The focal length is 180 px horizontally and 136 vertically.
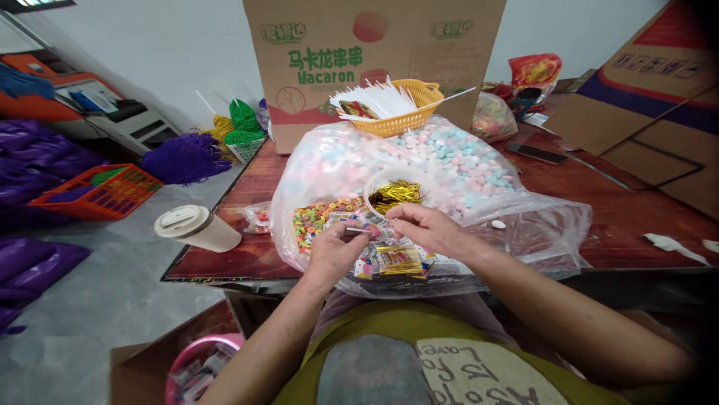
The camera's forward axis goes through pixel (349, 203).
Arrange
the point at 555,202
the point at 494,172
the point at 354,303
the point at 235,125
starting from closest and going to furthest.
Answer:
the point at 555,202, the point at 354,303, the point at 494,172, the point at 235,125

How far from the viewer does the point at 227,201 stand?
21.62 inches

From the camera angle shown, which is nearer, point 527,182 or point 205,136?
point 527,182

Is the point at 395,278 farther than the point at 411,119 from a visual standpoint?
No

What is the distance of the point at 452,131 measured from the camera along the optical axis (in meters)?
0.50

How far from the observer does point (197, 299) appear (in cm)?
101.1

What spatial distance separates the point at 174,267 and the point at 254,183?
355mm

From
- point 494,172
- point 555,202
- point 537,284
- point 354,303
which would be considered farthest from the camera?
point 494,172

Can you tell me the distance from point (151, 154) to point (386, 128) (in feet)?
7.67

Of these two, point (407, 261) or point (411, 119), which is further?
point (411, 119)

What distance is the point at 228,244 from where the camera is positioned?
1.283ft

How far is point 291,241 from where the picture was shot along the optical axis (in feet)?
0.97

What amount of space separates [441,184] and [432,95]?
0.969 ft

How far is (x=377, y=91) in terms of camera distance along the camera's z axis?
0.48 metres

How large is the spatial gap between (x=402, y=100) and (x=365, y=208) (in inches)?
15.83

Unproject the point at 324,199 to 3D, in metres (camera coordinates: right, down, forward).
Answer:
(-0.063, -0.015, 0.449)

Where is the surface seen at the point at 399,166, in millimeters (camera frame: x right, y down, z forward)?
(133, -133, 462)

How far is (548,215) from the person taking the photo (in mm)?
389

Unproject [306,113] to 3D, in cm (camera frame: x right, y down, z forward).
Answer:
(-14.9, -42.5, 62.1)

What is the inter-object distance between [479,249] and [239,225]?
533mm

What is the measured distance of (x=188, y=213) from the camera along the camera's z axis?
322 mm

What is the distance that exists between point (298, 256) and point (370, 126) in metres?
0.41

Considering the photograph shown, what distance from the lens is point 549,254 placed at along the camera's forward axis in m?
0.35
